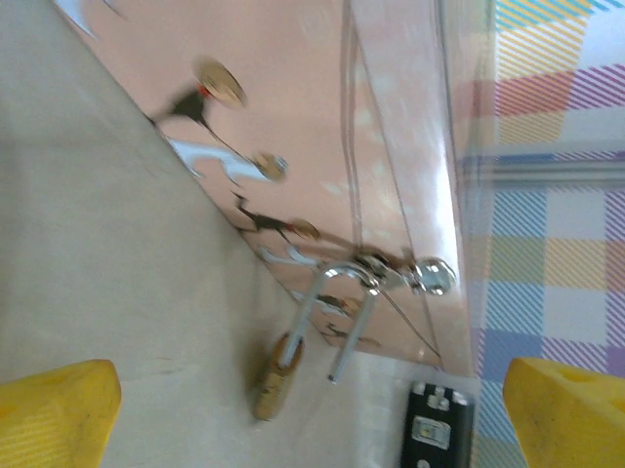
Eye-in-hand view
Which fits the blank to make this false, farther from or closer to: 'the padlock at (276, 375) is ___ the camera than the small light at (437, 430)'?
farther from
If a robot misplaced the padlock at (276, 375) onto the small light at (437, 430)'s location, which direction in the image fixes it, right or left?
left
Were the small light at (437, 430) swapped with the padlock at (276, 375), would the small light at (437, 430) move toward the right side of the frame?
no
